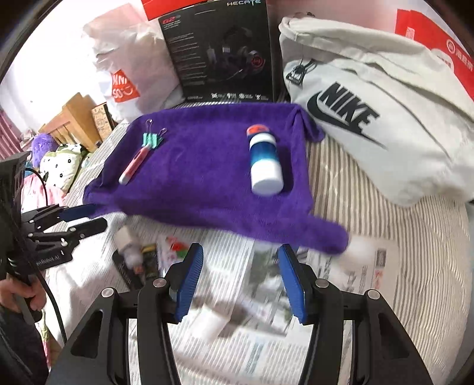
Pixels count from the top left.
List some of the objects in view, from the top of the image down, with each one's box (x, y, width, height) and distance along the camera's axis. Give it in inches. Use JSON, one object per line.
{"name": "purple towel", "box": [83, 103, 265, 151], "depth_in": 9.6}
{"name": "teal binder clip", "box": [142, 129, 25, 20], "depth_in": 11.4}
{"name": "white bottle", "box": [249, 132, 35, 64], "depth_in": 7.5}
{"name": "pink pen", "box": [119, 144, 32, 41], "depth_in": 10.1}
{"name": "white bottle", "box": [114, 226, 29, 43], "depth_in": 7.3}
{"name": "newspaper", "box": [169, 229, 230, 156], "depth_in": 5.4}

